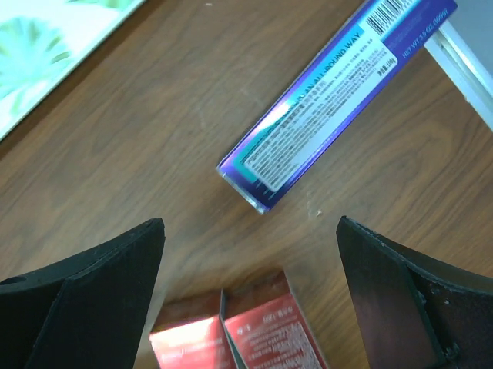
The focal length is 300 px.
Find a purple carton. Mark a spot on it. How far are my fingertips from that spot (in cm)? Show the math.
Where the fingertips would meet: at (249, 225), depth ≈ 14.9 cm
Purple carton: at (386, 31), depth ≈ 19.5 cm
Forward = object depth - fingertip depth = 19.5 - 14.9 = 4.6 cm
Right of the fingertips ≈ 8.8 cm
Down from the fingertips ≈ -12.1 cm
Straight-line distance = √(forward² + right² + down²) = √(4.6² + 8.8² + (-12.1)²) = 15.7 cm
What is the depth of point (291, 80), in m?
0.24
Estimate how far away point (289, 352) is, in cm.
22.9
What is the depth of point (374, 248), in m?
0.10
